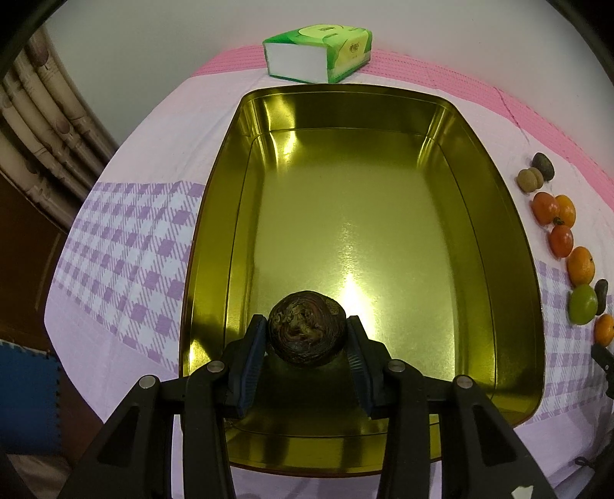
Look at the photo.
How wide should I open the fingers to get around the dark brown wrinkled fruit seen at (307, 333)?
about 3.7 centimeters
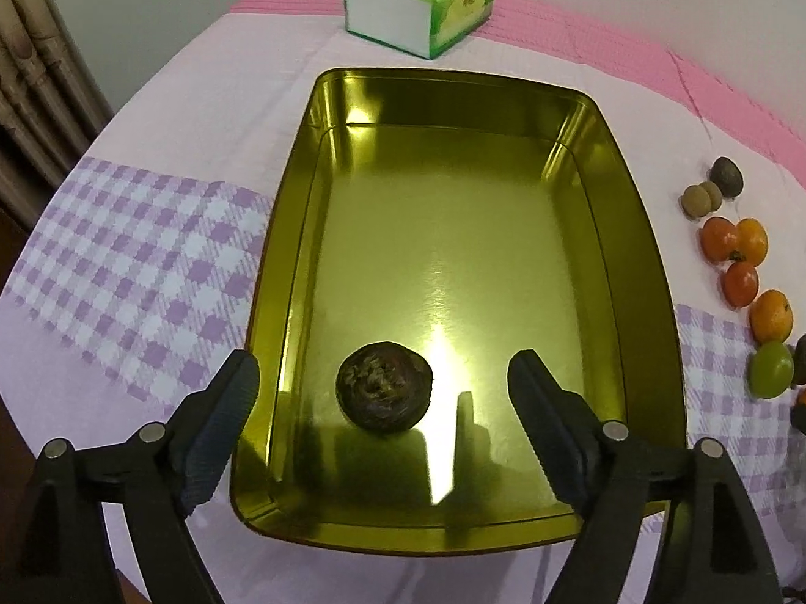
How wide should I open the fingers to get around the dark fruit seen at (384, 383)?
about 3.9 centimeters
